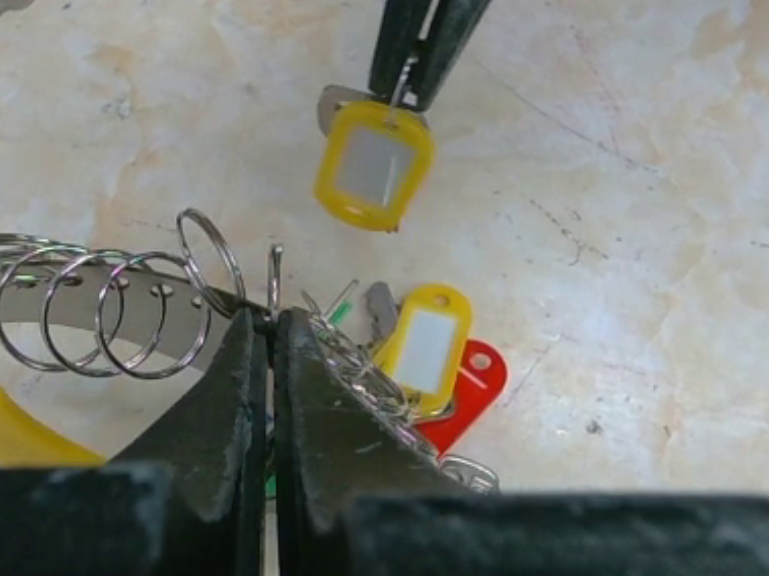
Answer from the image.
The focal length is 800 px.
From where this photo was taken, how far away is the yellow tag at column 378, row 155?
(a) 0.227 m (b) 0.329 m (c) 0.157 m

(c)

The yellow tag at column 378, row 155: how wide?
(a) 0.010 m (b) 0.020 m

(b)

What's the distance from my viewpoint to the red-tagged key at column 483, row 374?
(a) 0.416 m (b) 0.709 m (c) 0.143 m (d) 0.244 m

(d)

what's the real distance the red-tagged key at column 483, row 374 to the yellow tag at column 378, row 155
(a) 0.180 m (b) 0.115 m (c) 0.073 m (d) 0.282 m

(b)

